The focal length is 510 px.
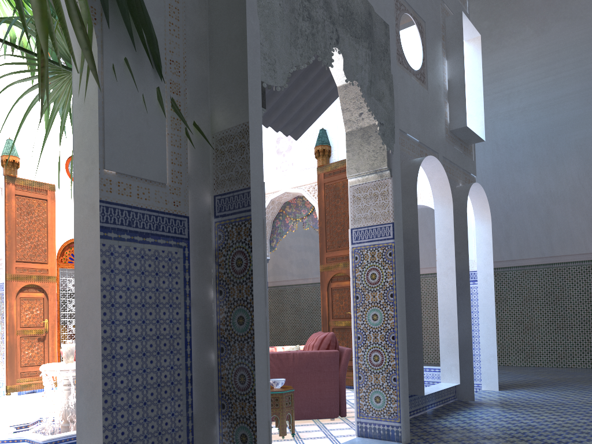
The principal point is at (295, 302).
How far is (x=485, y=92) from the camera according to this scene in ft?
23.0

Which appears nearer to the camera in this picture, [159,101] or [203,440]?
[159,101]

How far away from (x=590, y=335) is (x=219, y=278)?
571 cm

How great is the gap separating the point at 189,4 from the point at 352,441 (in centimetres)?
224

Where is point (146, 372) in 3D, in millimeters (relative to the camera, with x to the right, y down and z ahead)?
(-531, 249, 1801)

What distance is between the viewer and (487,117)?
6979mm

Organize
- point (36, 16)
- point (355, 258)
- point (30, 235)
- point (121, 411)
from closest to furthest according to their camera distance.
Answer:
1. point (36, 16)
2. point (121, 411)
3. point (355, 258)
4. point (30, 235)

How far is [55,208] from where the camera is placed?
6.22 metres

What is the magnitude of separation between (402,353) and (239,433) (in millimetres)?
1141

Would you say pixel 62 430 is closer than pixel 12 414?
Yes

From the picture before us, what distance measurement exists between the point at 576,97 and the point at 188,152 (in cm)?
614

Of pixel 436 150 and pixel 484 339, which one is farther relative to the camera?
pixel 484 339

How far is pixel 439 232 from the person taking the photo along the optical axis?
12.9 ft

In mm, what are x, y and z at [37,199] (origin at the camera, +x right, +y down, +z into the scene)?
(-3094, -1223, 6056)

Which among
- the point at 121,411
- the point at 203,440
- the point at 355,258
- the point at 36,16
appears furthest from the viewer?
the point at 355,258

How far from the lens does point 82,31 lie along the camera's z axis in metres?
1.08

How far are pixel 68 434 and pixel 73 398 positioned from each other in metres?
0.47

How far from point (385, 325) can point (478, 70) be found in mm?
3120

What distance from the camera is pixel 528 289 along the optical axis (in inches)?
261

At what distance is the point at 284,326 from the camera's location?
9143mm

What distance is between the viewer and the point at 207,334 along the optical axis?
2053mm

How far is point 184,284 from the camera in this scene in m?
1.95

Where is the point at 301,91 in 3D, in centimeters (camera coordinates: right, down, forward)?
(4, -141, 339)
